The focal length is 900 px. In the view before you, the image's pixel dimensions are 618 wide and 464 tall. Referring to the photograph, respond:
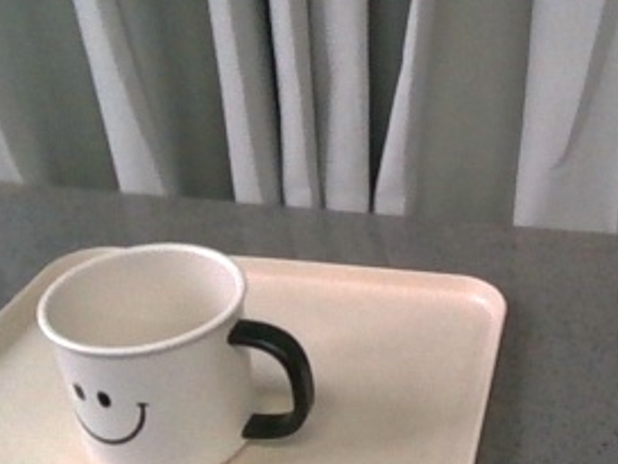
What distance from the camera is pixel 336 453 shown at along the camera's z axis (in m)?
0.46

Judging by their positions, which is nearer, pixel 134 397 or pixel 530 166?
pixel 134 397

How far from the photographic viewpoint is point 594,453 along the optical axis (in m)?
0.43

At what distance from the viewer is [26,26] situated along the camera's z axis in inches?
29.33

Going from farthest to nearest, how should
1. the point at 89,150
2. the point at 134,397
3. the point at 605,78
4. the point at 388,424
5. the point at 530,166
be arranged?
the point at 89,150 → the point at 530,166 → the point at 605,78 → the point at 388,424 → the point at 134,397

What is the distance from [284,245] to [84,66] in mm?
217

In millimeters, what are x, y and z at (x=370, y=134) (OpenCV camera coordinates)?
(46, -71, 675)

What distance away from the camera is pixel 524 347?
20.53 inches

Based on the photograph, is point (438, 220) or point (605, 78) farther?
point (438, 220)

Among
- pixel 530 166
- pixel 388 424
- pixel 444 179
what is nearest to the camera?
pixel 388 424

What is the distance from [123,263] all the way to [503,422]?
213 mm

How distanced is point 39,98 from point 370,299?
348mm

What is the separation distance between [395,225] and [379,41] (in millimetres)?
133

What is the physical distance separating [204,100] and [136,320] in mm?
275

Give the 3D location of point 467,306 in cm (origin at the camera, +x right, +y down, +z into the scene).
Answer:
(10.1, 4.7, 56.5)

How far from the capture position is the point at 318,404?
494mm

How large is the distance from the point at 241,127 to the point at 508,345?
276mm

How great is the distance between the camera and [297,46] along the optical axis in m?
0.64

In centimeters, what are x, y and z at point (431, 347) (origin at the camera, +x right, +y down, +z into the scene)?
(7.3, 6.9, 53.0)

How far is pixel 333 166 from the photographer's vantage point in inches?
26.98

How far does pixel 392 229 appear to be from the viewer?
667 mm

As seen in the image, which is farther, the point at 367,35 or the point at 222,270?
the point at 367,35

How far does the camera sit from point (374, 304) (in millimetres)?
578
